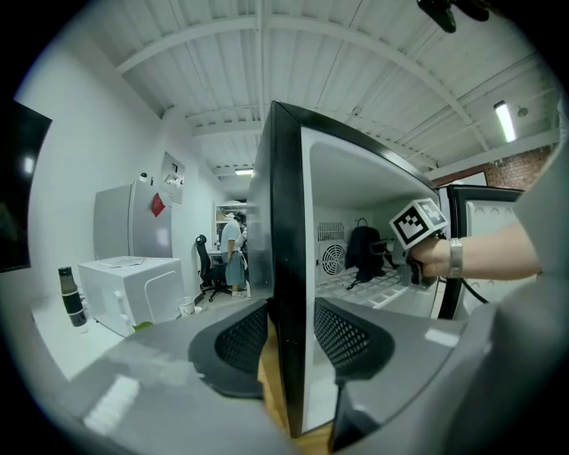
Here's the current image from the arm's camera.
> Estimate how far from the lens the cloth at [364, 249] is. (in centimeters)
31.2
> Estimate how far from the lens point [248, 350] is. (in centimeters)
6.6
> Could you estimate how far point [401, 221] is from the camera? (in centimeters)
20.2
> what's the gap in depth from point [325, 218] to point [212, 139]
(in centimeters)
174.6
> Would you say point [243, 165] lies more than 210 centimeters from where the camera is? True or false?
True.
> What depth would a depth sensor at the camera report for point [321, 261]? (in centimeters)
32.6
> From where this photo was taken, how far away is point [188, 171]? (in centimeters)
180.7
